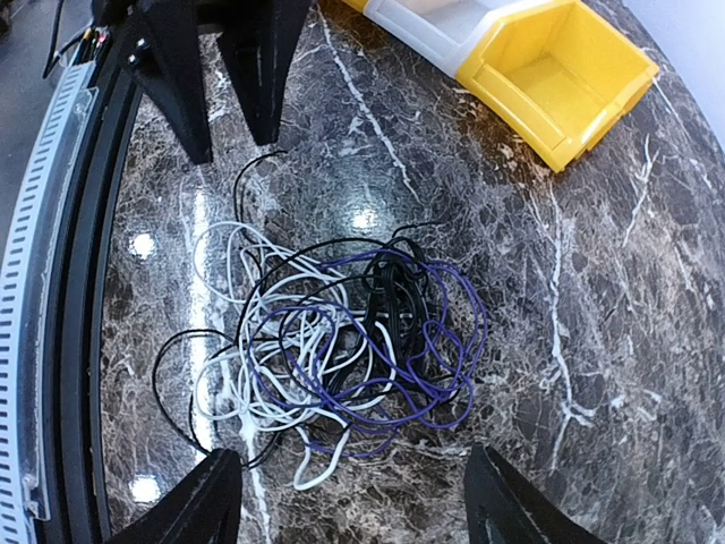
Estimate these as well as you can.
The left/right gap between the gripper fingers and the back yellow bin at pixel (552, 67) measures 9 in right.
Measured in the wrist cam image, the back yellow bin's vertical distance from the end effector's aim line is 6 in up.
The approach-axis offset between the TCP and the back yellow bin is 14 in.
